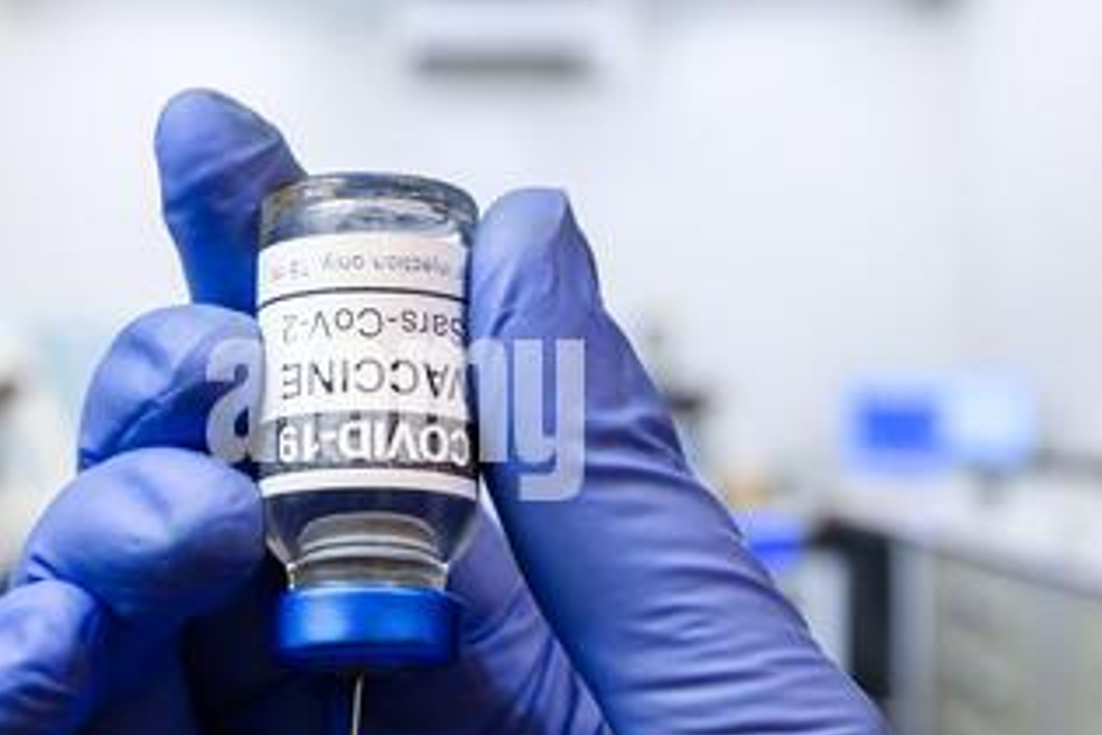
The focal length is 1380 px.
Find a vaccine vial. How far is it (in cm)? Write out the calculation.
Pixel: (365, 414)
Edges: (365, 176), (365, 670)
Span in the image = 670 - 176 = 494 px
Real span ~ 5.2 cm
Distance from the camera = focal length * real span / span in the image = 1380 * 5.2 / 494 = 14.5 cm
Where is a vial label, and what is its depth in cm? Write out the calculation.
Pixel: (365, 365)
Edges: (355, 236), (372, 488)
Span in the image = sqrt((372 - 355)**2 + (488 - 236)**2) = 253 px
Real span ~ 2.6 cm
Distance from the camera = focal length * real span / span in the image = 1380 * 2.6 / 253 = 14.2 cm
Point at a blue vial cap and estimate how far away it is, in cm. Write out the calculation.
Pixel: (365, 628)
Edges: (278, 628), (460, 624)
Span in the image = sqrt((460 - 278)**2 + (628 - 624)**2) = 182 px
Real span ~ 1.9 cm
Distance from the camera = focal length * real span / span in the image = 1380 * 1.9 / 182 = 14.4 cm
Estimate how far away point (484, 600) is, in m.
0.180
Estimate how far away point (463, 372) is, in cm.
14.8
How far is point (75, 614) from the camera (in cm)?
16.2
